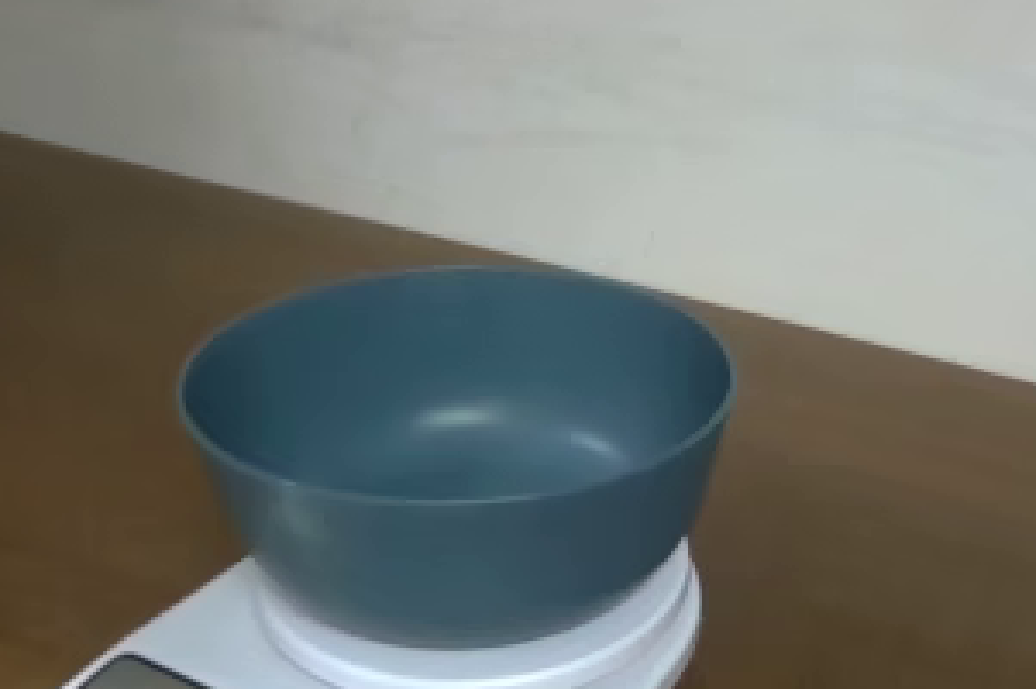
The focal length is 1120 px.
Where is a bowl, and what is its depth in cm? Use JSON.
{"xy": [456, 418], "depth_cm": 42.4}
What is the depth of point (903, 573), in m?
0.448
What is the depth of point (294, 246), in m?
0.726
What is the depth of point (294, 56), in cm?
74.8
